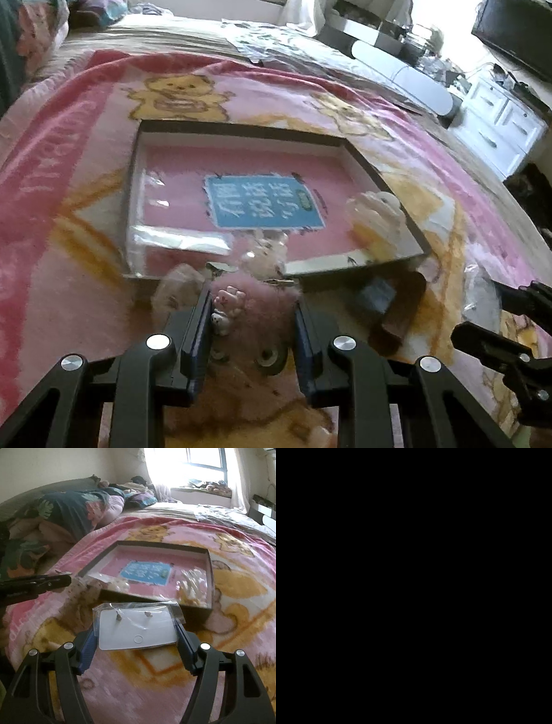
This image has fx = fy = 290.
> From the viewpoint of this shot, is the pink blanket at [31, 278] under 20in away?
Yep
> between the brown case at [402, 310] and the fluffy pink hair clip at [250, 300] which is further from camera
The brown case
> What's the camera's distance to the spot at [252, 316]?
~3.8in
